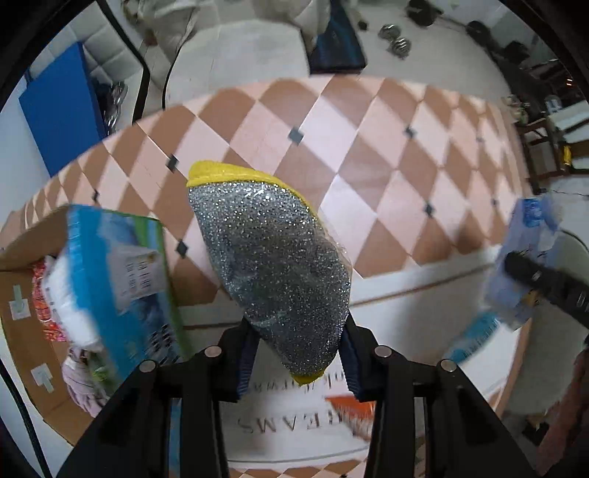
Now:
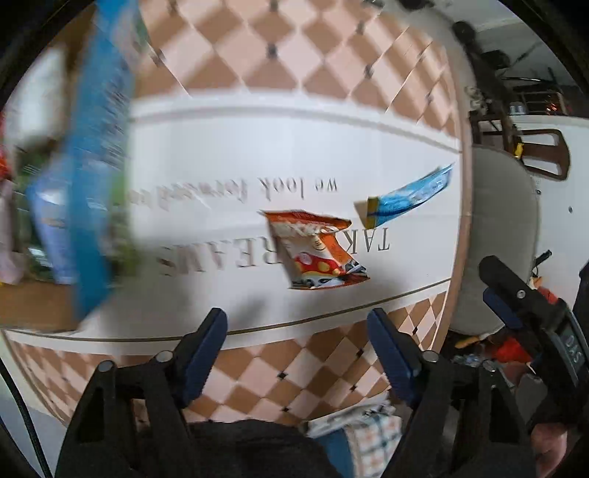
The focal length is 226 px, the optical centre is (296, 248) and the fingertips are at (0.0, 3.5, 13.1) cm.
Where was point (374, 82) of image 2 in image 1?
[436, 220]
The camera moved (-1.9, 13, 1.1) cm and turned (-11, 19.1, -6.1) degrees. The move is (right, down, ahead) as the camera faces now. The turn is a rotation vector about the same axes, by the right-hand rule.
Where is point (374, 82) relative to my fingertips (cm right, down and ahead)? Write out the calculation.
Match in image 1: (436, 220)
Lens distortion: too large to triangulate
Estimated depth ≈ 18.4 cm
Right of the camera ≈ 8.5 cm
Down from the camera ≈ -18.0 cm
Offset = (right, down, depth) - fingertips = (8.5, -18.0, 18.4) - (0.0, 3.5, 13.1) = (8.5, -21.5, 5.3) cm
Is that point where the fingertips would close? no
